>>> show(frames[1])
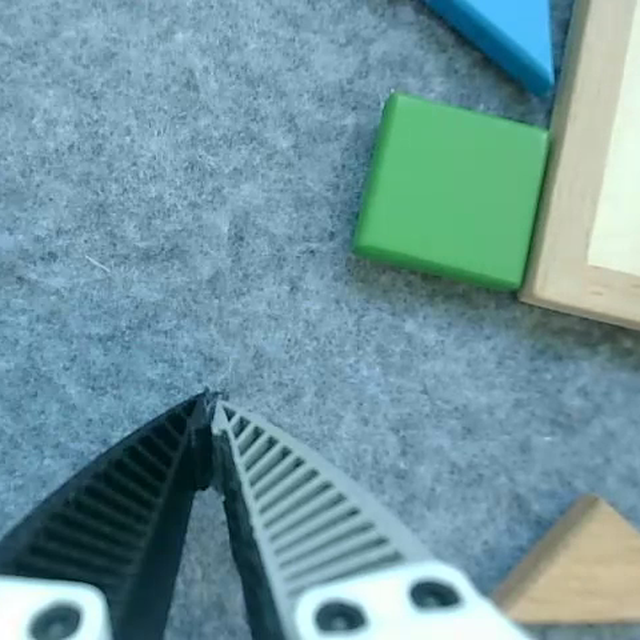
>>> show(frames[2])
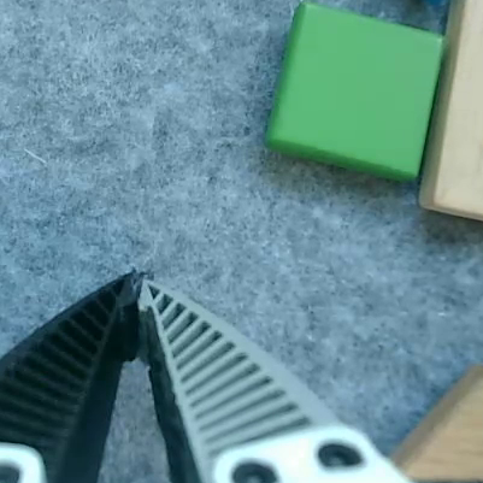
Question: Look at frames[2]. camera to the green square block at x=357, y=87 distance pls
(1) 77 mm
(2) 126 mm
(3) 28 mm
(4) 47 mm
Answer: 2

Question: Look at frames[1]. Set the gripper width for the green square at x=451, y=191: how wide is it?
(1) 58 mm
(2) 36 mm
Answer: 2

